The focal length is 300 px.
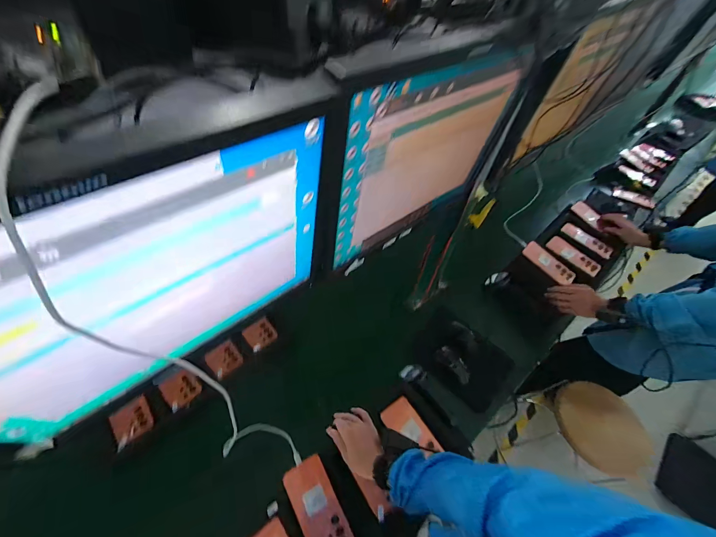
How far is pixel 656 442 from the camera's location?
1.359 metres

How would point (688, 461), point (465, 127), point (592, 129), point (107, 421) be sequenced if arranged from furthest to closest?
point (592, 129)
point (688, 461)
point (107, 421)
point (465, 127)

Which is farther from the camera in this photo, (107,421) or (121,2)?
(107,421)

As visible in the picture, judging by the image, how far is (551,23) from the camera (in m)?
0.413

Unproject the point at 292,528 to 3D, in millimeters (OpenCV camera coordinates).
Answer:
(-123, 487, 564)

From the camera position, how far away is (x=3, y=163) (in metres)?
0.137

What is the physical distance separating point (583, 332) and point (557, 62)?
39.92 inches

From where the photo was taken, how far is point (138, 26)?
0.283 metres

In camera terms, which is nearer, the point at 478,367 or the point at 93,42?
the point at 93,42

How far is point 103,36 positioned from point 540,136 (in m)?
0.741

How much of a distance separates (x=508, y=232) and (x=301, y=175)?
921mm

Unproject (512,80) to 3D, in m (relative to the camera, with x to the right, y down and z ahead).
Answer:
(0.209, -0.255, 0.408)

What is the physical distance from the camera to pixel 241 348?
2.817 feet

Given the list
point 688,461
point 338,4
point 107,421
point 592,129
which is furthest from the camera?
point 592,129

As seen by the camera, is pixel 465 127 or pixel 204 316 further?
pixel 465 127

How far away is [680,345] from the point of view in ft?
2.496

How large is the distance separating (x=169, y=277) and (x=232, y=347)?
65.9 cm

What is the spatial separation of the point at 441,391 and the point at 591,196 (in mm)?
1458

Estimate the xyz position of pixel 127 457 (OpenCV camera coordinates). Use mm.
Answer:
(-531, 434, 692)

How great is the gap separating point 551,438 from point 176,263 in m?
1.767

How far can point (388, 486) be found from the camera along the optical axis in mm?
527

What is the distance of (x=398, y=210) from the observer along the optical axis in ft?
1.630

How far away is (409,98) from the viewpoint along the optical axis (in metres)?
0.304
